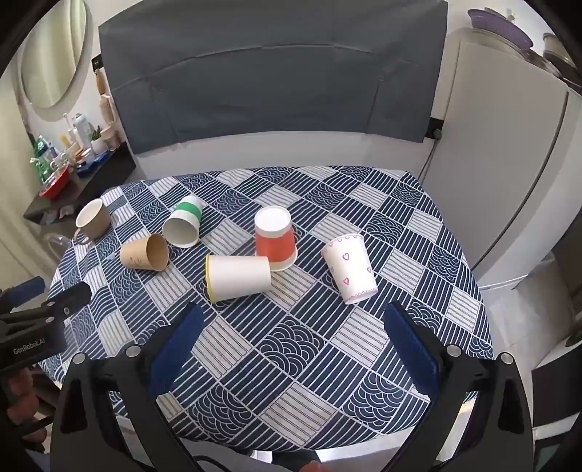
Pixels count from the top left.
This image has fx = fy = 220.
Operator: quick one: does the kraft brown cup at pixel (148, 253) move right or left to get to the white heart-print cup at pixel (346, 257)?
Robot: right
Operator: Do you think the orange cup at pixel (273, 228) is too wide for the gripper fingers if they open to 7 centimeters? Return a boolean.
Robot: False
Operator: I need the kraft brown cup at pixel (148, 253) at the orange cup at pixel (273, 228). Do I move it left or right in the picture?
Robot: right
